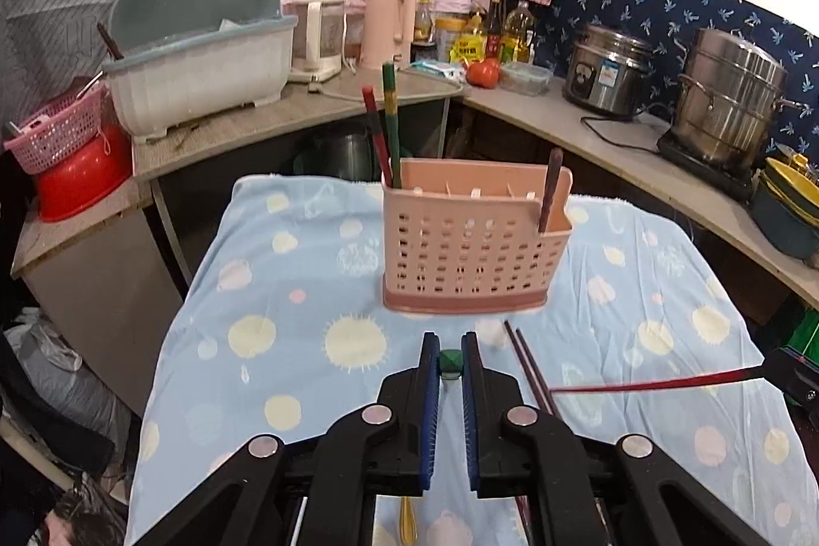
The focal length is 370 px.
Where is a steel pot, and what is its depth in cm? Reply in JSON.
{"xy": [608, 73], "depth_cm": 89.6}
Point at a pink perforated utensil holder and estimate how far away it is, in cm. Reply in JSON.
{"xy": [464, 244], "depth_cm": 34.0}
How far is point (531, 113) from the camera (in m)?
0.891
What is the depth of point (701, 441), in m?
0.276
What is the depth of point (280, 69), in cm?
63.6
